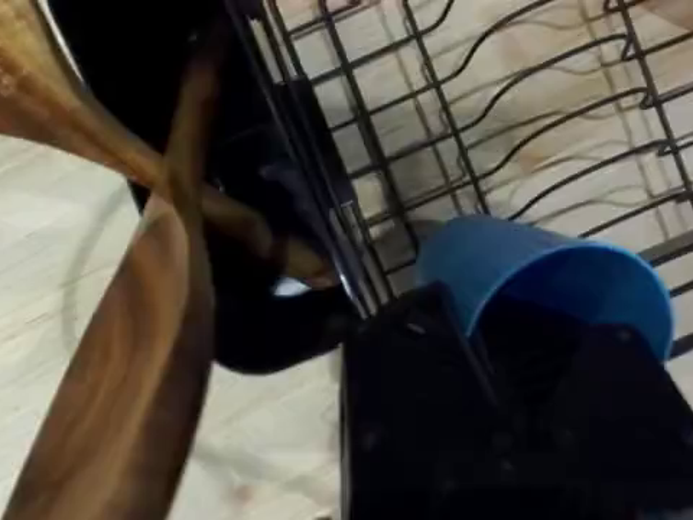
depth reading for the spot at x=129, y=337 - 12.3 centimeters
the spot at x=467, y=74 vs the spot at x=256, y=371 nearer - The spot at x=256, y=371
the spot at x=85, y=376 depth from viewpoint - 12.5 centimeters
the spot at x=256, y=371 → the spot at x=686, y=28 length - 31.0 centimeters
